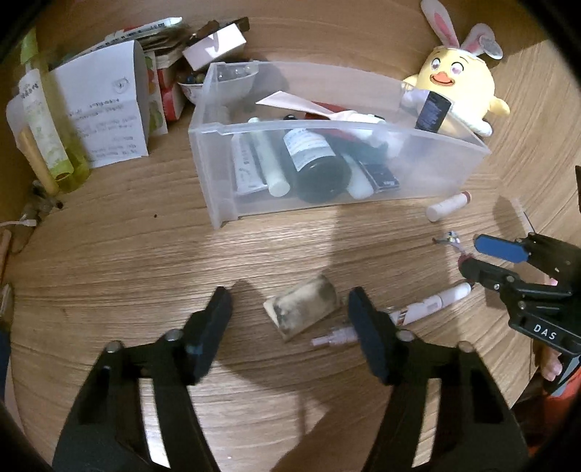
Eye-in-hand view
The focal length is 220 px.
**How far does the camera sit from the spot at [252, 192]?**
13.6 cm

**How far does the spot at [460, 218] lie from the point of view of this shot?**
18.6 cm

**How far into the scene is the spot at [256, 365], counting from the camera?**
10.4 cm

